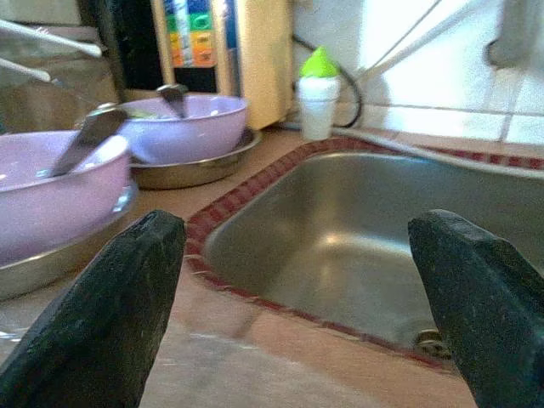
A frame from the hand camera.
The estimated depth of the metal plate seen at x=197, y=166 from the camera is 31.1 centimeters.
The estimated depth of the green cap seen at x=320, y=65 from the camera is 42.6 centimeters.
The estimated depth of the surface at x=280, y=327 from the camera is 16.7 centimeters.
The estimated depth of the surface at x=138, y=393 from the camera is 7.1 centimeters.
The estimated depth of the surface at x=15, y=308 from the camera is 18.0 centimeters.
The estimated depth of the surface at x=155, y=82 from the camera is 46.7 centimeters.
